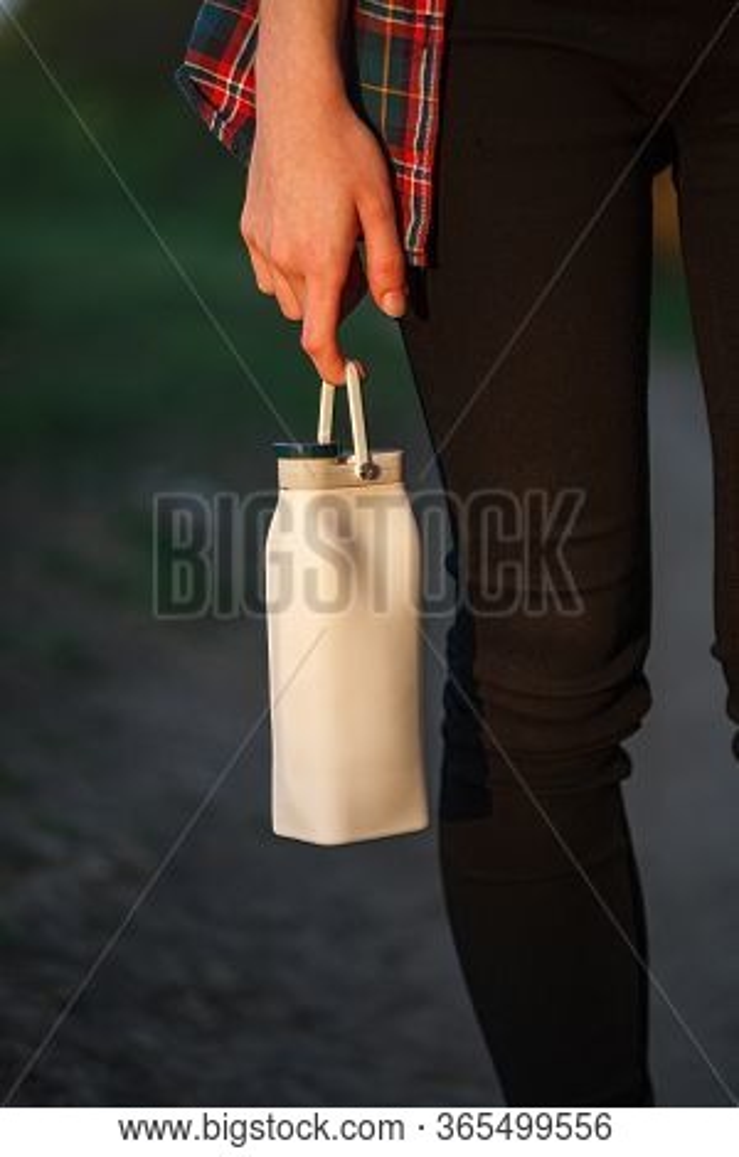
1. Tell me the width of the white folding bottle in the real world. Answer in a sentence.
Side to side, the width of the white folding bottle is about 0.08 m.
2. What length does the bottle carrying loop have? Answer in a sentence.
The estimated length of the bottle carrying loop is 0.06 m.
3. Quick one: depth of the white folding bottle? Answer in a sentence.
The depth of the white folding bottle is 1.42 m.
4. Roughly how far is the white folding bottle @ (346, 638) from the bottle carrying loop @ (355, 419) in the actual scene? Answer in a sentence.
The actual distance between the white folding bottle @ (346, 638) and the bottle carrying loop @ (355, 419) is close to 0.12 m.
